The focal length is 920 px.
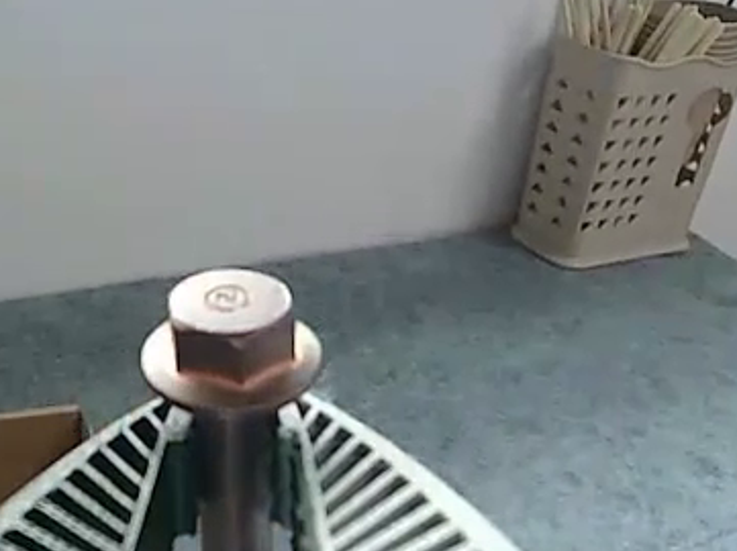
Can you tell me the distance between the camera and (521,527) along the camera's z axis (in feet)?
1.442

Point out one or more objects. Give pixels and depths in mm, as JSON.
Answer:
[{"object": "bolt", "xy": [231, 362], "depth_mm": 114}]

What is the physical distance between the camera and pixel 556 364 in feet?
1.900

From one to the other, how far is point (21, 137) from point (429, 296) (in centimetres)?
28.4

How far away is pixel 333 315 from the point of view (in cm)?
58.1

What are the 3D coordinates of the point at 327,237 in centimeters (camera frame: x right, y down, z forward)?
(-2.9, -2.7, 64.9)

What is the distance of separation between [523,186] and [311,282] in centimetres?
21.0

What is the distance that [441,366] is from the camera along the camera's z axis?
55.2 cm

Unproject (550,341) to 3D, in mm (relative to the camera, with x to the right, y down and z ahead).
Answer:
(114, 42, 601)

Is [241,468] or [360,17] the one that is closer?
[241,468]

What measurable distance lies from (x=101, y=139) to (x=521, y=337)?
0.288m

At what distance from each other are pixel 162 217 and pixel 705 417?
1.114 ft

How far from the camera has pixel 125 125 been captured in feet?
1.694

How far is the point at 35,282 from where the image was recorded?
1.742 ft

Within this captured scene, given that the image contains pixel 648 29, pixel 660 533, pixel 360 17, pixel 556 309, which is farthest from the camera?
pixel 648 29

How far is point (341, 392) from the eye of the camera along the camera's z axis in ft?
1.662

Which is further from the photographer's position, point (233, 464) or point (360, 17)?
point (360, 17)

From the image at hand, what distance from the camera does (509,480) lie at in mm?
469
